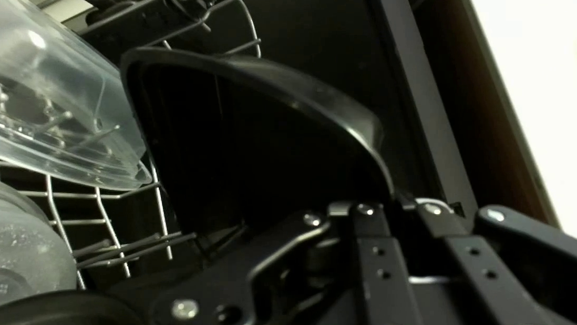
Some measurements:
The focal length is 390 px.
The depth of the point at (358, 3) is 12.3 in.
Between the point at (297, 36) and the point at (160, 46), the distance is 5.1 in.
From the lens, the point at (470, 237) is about 4.0 in away.
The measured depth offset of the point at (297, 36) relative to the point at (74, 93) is 4.1 in.
